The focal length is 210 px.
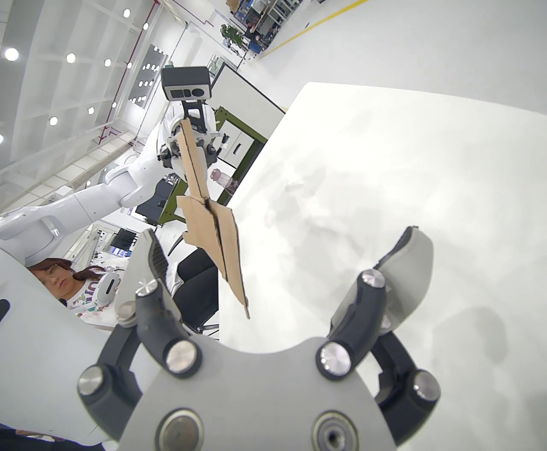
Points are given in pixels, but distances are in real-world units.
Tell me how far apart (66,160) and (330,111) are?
6631mm

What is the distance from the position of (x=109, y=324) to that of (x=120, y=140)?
638.8 cm

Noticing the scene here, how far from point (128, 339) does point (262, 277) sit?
36.1 cm

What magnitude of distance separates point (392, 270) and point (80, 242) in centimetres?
566.4

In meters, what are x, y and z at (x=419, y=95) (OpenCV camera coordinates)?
(0.206, -0.163, 0.274)

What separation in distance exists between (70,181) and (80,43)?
2.914m

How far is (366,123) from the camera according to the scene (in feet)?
1.135

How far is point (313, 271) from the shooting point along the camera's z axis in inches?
12.27

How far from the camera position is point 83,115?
449.9 cm

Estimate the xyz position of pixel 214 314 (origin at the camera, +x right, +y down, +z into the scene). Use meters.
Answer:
(-0.267, 0.470, 0.908)

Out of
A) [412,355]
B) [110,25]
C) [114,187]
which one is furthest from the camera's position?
[110,25]

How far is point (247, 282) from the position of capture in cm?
46.4

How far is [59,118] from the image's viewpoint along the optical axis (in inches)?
155.69

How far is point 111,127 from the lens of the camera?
541.5cm

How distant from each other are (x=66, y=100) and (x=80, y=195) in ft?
18.540

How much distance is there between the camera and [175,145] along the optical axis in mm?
318

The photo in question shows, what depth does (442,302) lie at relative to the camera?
0.169 meters

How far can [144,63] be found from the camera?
15.489ft

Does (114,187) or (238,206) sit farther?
(238,206)

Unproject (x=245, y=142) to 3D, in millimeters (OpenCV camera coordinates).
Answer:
(-217, -541, 1601)

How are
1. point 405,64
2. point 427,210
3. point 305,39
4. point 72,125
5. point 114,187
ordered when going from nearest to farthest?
point 427,210, point 114,187, point 405,64, point 305,39, point 72,125

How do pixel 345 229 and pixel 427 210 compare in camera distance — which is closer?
pixel 427 210

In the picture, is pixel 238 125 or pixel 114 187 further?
pixel 238 125
